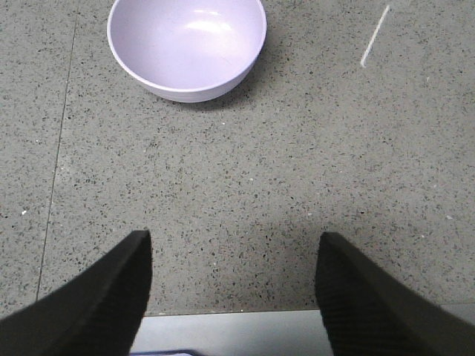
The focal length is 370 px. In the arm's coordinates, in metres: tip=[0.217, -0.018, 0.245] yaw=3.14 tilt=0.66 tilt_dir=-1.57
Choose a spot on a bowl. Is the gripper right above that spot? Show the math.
Bowl: pixel (188, 50)
Going straight down, the gripper lands at: (234, 269)
Offset right in the picture ≈ -0.046 m
Offset up in the picture ≈ 0.206 m
Picture right, in the arm's axes = (cos(yaw), sin(yaw)) = (cos(3.14), sin(3.14)) = (-1.000, 0.002)
Picture up, in the arm's axes = (-sin(yaw), cos(yaw)) = (-0.002, -1.000)
Move = offset right × picture right + offset up × picture up = -0.046 × (-1.000, 0.002) + 0.206 × (-0.002, -1.000) = (0.046, -0.206) m
New position = tip + move = (0.217, -0.018) + (0.046, -0.206) = (0.263, -0.224) m
Length of the move = √(0.046² + (-0.206)²) = 0.211 m
Lined up (within 0.02 m)? 0.211 ≥ 0.02, so no
